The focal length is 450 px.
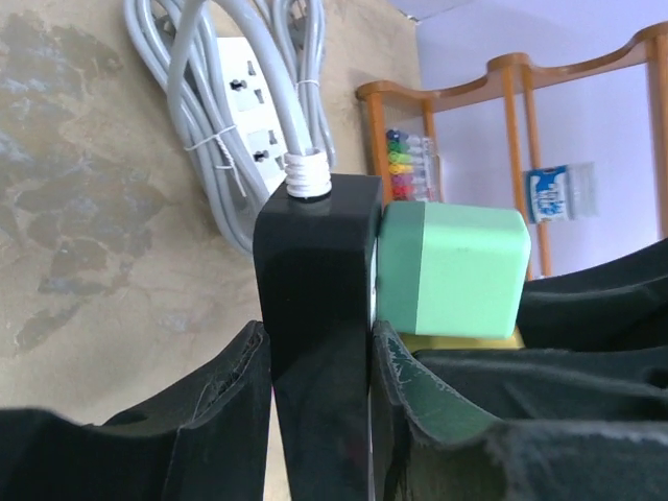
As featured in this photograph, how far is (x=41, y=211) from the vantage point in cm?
22.8

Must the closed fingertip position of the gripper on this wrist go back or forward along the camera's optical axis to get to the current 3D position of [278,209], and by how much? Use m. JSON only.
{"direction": "back", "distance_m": 0.028}

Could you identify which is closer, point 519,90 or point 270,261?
point 270,261

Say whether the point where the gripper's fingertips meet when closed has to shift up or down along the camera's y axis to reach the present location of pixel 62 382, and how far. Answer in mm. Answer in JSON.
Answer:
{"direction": "down", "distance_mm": 41}

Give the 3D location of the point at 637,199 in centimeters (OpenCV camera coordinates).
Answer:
(40.1, -6.7, 57.8)

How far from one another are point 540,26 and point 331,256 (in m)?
0.66

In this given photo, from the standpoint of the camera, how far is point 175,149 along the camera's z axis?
0.976ft

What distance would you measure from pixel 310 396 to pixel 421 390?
0.06 m

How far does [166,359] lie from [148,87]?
0.560 feet

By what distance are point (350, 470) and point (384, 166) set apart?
1.290 ft

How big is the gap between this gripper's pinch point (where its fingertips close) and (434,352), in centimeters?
3.9

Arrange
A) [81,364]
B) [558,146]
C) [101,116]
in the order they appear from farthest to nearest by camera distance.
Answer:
[558,146], [101,116], [81,364]

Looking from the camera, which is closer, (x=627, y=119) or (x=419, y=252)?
(x=419, y=252)

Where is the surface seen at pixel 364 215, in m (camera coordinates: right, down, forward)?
(0.008, -0.009, 0.119)

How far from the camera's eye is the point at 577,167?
0.49 metres

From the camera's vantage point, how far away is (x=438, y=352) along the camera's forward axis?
15.3cm

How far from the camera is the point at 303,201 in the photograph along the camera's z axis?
12.4 centimetres

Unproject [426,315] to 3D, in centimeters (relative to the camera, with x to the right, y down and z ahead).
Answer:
(3.0, 2.1, 14.5)

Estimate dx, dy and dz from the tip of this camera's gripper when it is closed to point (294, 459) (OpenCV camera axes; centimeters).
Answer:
(-1.0, 4.5, 0.3)

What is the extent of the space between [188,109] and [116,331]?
5.36 inches

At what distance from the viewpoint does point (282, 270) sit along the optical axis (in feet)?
0.39

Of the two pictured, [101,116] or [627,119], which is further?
[627,119]

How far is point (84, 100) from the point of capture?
0.25 metres

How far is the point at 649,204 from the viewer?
0.57 metres

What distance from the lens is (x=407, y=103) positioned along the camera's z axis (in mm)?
559

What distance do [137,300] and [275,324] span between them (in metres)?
0.17

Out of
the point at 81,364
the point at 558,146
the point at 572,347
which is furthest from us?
the point at 558,146
